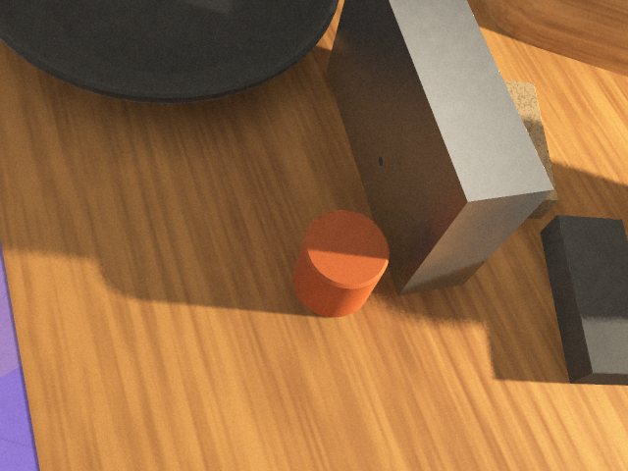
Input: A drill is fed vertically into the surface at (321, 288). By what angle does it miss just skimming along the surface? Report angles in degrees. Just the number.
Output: 0
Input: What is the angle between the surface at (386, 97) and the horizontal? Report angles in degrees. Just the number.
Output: 90
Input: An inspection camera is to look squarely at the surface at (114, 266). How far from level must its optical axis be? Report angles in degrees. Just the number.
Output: 90
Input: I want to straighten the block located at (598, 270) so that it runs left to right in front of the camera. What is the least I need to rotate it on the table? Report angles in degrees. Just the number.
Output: 89
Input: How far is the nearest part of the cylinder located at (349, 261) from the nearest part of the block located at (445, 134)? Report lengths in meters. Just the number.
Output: 0.01
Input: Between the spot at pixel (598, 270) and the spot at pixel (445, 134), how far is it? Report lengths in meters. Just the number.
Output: 0.12
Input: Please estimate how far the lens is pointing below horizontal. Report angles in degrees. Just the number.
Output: 61
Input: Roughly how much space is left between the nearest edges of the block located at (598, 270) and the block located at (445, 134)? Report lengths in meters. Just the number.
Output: 0.04
